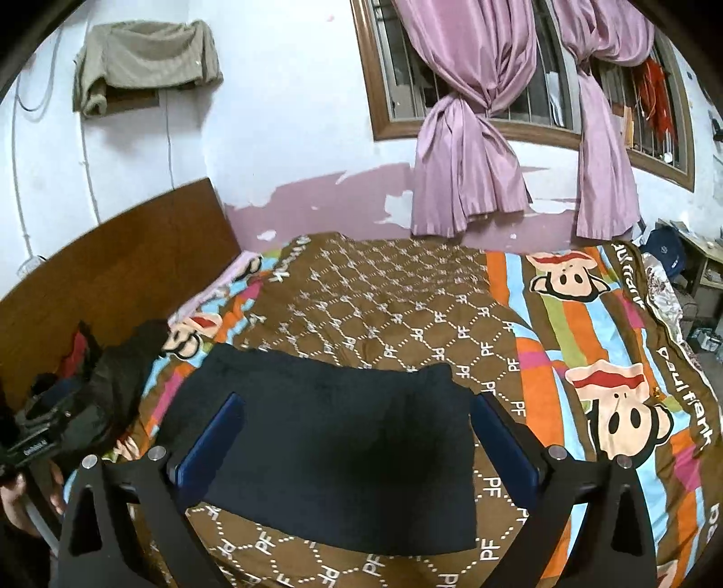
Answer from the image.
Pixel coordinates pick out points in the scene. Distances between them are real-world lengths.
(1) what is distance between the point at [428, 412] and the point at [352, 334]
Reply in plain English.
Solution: Around 32.1 cm, point to point.
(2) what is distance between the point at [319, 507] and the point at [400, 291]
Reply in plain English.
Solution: Around 64.2 cm, point to point.
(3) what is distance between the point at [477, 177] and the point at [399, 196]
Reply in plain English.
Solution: Around 35.3 cm, point to point.
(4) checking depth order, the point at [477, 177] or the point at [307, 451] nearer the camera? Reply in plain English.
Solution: Going with the point at [307, 451].
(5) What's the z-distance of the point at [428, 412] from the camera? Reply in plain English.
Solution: It's roughly 37.3 cm from the lens.
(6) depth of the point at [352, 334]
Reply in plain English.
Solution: That's 65.8 cm.
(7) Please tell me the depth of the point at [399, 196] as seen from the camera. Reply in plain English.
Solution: I'd say 110.3 cm.
